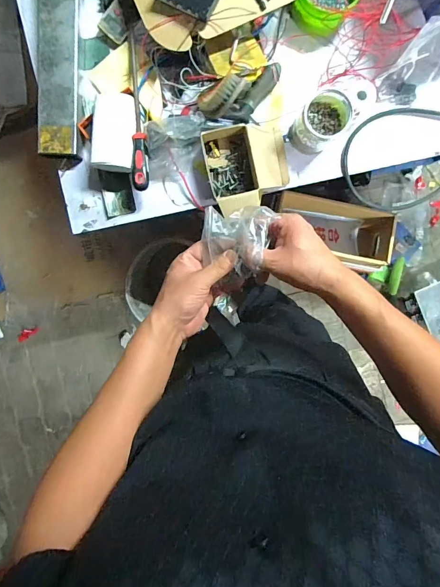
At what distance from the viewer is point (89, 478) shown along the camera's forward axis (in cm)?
35.8

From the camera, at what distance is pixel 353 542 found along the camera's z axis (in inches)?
8.81

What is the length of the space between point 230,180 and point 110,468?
52.3 cm

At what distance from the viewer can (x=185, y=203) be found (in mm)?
687

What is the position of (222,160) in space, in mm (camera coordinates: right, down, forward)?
(4, -273, 659)

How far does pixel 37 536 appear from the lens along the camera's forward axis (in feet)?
1.062

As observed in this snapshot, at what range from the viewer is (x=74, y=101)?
24.16 inches

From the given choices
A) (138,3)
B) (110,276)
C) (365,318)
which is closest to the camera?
(365,318)

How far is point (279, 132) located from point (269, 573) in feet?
2.151

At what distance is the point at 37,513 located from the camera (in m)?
0.339

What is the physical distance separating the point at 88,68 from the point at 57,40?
0.216 ft

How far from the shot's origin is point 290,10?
60.5 cm

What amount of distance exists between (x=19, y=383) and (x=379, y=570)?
5.410 feet

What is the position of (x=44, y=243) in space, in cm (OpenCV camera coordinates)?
(-75.3, -22.6, 142.1)

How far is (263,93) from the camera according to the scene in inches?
23.92

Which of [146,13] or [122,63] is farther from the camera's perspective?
[122,63]

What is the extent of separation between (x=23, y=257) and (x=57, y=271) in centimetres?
15.6

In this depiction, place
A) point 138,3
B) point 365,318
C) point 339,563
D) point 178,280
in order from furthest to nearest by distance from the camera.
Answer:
point 138,3
point 178,280
point 365,318
point 339,563

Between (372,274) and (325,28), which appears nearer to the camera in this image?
(325,28)

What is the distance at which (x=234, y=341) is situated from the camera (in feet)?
1.592

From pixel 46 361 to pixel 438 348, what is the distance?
5.023ft

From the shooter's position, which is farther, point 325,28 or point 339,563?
point 325,28

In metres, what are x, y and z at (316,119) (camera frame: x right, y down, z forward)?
(0.178, -0.326, 0.597)
